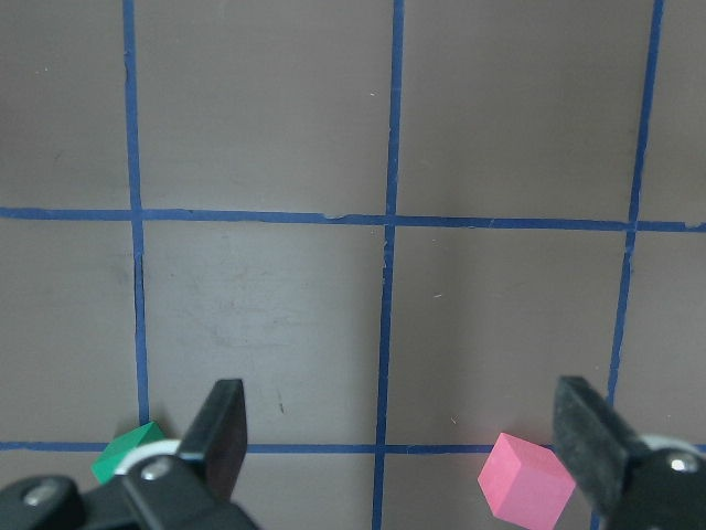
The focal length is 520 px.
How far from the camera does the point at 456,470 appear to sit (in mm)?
547

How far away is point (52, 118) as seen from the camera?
0.47 metres

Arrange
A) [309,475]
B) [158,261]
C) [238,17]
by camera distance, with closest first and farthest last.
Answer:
[238,17] < [158,261] < [309,475]

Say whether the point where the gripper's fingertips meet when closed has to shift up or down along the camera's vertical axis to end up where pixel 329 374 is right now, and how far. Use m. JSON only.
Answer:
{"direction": "down", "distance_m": 0.074}

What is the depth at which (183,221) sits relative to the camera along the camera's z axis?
0.49 m

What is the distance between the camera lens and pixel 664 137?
0.50 meters

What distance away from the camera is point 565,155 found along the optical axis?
19.46 inches

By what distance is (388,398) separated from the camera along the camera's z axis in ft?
1.74

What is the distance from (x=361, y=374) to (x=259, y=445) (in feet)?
0.42

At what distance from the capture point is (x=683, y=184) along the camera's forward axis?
19.87 inches

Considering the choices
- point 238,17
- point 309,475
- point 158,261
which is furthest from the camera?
point 309,475

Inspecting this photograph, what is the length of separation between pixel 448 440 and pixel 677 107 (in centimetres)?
39.8

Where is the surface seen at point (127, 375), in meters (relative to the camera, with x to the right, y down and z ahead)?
(-0.233, 0.112, 0.513)

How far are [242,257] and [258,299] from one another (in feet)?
0.14

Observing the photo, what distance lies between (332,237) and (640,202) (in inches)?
11.96

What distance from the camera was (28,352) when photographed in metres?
0.50

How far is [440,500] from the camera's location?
552 millimetres

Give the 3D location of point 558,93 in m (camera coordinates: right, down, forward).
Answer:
(0.185, -0.160, 0.484)

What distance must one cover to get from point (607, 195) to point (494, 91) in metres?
0.15

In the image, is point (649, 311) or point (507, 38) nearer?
point (507, 38)

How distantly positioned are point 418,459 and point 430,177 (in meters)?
0.29

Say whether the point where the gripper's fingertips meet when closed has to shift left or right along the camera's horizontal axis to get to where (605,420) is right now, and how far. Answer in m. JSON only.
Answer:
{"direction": "right", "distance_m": 0.044}

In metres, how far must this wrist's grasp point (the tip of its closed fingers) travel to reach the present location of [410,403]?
0.39

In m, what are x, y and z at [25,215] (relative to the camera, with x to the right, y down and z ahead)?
(-0.314, -0.045, 0.481)

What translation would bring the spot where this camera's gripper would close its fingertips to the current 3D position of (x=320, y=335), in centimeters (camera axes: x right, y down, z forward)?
(-5.3, 3.3, 35.6)

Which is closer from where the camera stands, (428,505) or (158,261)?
(158,261)
